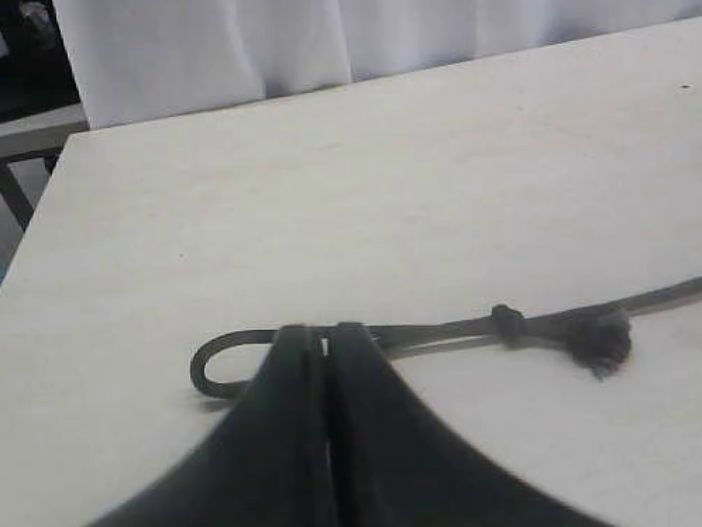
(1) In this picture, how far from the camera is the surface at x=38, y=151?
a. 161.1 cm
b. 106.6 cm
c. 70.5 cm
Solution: c.
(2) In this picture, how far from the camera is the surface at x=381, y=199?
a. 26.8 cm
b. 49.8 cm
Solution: b.
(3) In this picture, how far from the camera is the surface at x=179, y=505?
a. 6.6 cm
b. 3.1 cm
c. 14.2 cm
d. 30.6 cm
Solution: a.
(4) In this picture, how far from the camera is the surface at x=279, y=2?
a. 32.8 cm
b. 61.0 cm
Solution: b.
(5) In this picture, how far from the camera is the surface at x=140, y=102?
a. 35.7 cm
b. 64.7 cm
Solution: b.
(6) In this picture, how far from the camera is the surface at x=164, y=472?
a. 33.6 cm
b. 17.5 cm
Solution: a.
